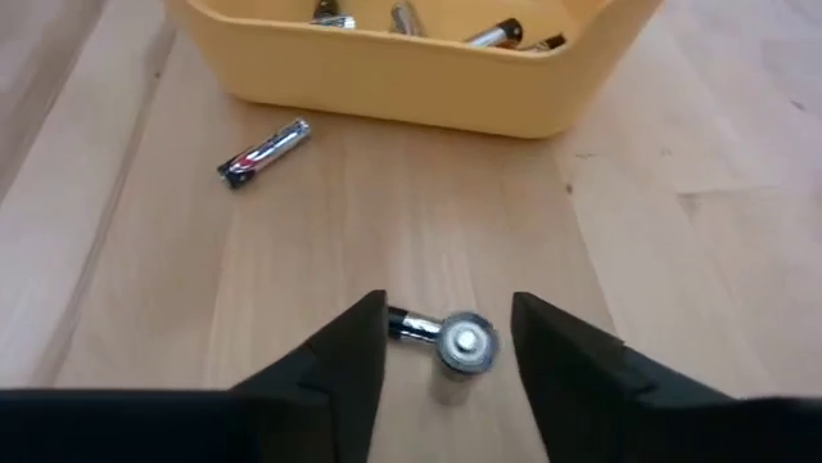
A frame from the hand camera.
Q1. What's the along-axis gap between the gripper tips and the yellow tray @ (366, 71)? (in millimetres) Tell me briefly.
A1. 79 mm.

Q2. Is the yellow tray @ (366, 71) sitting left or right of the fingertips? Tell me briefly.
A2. Left, no doubt.

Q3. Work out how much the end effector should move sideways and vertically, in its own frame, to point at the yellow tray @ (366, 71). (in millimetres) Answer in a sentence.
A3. Move 30 mm to the left and 58 mm up.

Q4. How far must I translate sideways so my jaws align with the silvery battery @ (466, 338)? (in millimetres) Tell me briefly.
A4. Something like 1 mm to the right.

